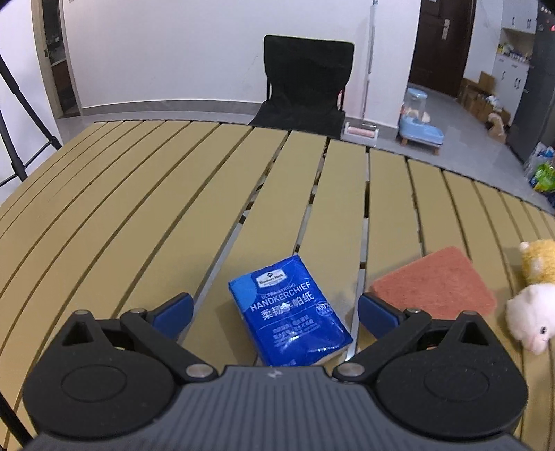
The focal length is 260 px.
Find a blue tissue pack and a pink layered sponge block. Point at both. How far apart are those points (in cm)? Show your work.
Blue tissue pack: pixel (293, 326), depth ≈ 14.6 cm
Pink layered sponge block: pixel (442, 284), depth ≈ 15.6 cm
Offset across the image ≈ 11.0 cm
Depth offset = 15.6 − 14.6 = 1.0 cm
Total distance = √(offset across the image² + depth offset²) = √(11.0² + 1.0²) = 11.0 cm
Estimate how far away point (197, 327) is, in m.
0.170
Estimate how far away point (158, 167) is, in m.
0.305
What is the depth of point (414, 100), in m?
1.241
